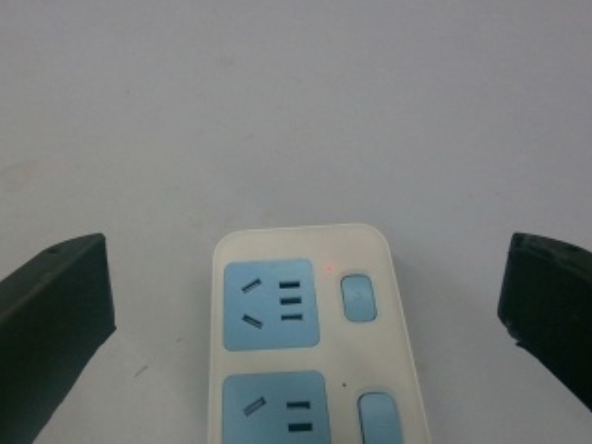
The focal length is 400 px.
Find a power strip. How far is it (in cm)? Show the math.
Position in the image: (315, 383)
Edges: (211, 333), (406, 333)
Apparent size = 406 - 211 = 195 px
Physical size ~ 6.9 cm
Distance = focal length * physical size / apparent size = 400 * 6.9 / 195 = 14.2 cm
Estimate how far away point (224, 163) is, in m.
0.222
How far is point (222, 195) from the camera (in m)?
0.211
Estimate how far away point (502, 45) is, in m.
0.265
